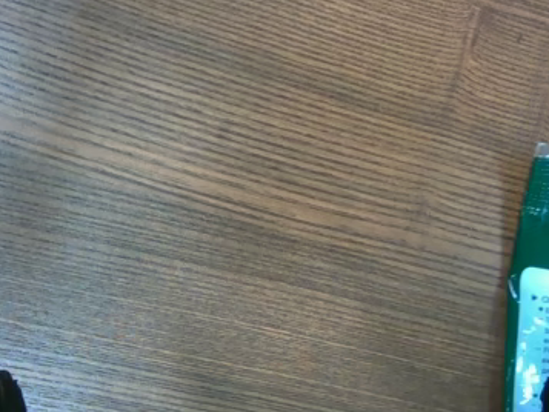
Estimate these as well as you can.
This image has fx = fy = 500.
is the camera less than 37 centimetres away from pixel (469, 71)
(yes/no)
Yes.

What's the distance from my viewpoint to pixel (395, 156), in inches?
7.2 inches.

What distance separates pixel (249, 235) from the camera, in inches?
7.0 inches.

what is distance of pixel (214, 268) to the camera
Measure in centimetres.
17.5 centimetres.

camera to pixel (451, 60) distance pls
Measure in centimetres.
18.5 centimetres.

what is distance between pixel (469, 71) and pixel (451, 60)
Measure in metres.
0.008 metres.

